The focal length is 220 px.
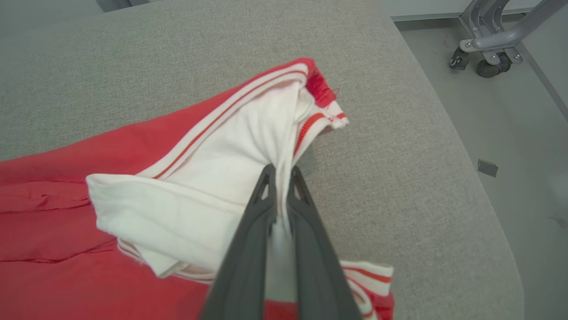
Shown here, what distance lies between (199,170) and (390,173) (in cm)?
16.1

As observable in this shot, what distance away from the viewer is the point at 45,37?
0.258 m

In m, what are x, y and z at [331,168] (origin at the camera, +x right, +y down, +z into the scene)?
(0.043, 0.007, 0.198)

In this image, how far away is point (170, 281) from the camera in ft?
0.517

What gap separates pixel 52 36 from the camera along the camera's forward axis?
25.8 centimetres

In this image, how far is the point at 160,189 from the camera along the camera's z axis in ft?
0.453

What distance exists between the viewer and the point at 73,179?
0.579 ft

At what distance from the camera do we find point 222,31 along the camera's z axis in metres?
0.250

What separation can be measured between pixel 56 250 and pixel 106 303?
0.192 feet

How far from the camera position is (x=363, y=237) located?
18.0cm

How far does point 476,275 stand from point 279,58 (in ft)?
0.876

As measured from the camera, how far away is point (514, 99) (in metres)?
0.612

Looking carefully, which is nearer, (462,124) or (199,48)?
(199,48)

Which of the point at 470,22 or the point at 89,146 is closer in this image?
the point at 89,146

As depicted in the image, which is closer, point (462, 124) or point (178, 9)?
point (178, 9)

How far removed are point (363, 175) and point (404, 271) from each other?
0.267ft

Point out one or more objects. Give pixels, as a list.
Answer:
- bunched white sleeve (211, 178)

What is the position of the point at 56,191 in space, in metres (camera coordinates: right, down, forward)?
(-0.186, 0.026, 0.172)
